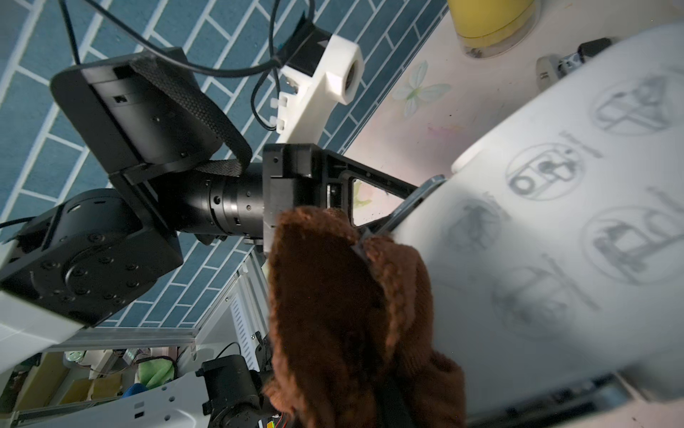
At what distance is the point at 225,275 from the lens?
0.60 metres

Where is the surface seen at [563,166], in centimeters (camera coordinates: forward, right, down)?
(8.8, 8.0, -1.9)

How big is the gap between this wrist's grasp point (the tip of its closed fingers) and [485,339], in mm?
51

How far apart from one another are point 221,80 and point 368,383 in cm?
45.1

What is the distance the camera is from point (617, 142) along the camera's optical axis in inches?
3.19

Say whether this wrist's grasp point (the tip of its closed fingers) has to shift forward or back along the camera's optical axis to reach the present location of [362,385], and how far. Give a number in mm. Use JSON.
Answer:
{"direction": "back", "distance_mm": 27}

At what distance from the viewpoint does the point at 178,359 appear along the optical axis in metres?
0.66

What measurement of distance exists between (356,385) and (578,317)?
0.07 meters

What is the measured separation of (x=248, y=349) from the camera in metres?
0.50

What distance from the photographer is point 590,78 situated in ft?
0.31

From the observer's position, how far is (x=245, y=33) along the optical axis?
364 mm

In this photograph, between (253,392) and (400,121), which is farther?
(400,121)

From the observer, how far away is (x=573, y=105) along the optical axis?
0.305ft

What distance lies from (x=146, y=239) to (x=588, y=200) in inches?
8.51

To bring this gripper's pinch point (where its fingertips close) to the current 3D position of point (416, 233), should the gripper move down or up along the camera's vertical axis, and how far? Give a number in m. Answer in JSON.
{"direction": "up", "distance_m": 0.046}

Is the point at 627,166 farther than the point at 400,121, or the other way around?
the point at 400,121

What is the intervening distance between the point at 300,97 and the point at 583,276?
164 millimetres

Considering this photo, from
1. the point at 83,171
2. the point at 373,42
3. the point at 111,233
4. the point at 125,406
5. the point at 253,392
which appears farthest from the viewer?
the point at 373,42

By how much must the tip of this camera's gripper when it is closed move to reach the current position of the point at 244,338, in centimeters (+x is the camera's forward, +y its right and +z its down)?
(42.3, -21.7, 18.4)

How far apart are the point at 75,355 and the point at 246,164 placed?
78.5cm

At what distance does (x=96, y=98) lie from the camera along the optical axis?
0.412 ft

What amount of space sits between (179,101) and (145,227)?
0.240 feet

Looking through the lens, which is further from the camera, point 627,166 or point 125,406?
point 125,406

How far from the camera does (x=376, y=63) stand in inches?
19.91

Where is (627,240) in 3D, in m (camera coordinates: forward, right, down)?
(0.072, 0.085, 0.005)

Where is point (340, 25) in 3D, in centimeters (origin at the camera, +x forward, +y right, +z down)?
(43.4, -0.9, -33.2)

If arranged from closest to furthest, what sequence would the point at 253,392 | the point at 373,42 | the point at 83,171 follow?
the point at 253,392 → the point at 83,171 → the point at 373,42
